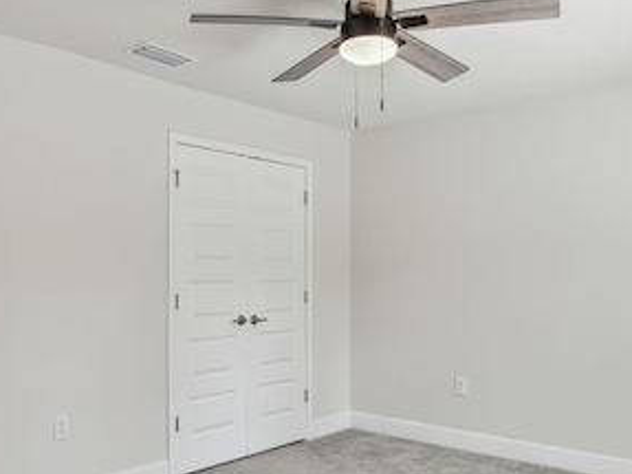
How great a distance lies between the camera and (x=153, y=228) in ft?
12.9

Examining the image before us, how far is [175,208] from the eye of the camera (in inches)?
160

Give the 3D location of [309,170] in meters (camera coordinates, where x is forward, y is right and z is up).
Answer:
(5.11, -0.06, 0.50)

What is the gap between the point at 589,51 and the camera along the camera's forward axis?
3614mm

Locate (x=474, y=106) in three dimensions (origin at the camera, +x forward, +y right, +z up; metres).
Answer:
(4.70, 1.11, 0.91)

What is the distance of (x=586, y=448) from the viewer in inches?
165

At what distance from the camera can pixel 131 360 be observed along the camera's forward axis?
3.77 metres

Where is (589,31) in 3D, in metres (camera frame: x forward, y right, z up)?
(3.33, 1.34, 1.00)

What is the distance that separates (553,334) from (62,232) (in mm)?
3183

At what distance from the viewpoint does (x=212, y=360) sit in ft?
14.1

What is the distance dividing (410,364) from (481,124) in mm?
1889

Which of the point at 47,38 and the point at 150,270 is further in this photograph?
the point at 150,270

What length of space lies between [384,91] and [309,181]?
111cm

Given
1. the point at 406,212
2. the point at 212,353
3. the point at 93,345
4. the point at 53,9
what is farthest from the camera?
the point at 406,212

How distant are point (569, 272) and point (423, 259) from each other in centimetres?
110

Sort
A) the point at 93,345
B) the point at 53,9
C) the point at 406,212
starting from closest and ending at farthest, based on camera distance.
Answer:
the point at 53,9, the point at 93,345, the point at 406,212

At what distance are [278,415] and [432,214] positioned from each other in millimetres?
1923

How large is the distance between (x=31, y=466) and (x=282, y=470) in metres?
1.61

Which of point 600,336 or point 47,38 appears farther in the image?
point 600,336

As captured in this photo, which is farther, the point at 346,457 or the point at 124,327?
the point at 346,457

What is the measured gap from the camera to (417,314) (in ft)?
16.6

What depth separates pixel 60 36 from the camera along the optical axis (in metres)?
3.28

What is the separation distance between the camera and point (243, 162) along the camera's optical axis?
4572 mm
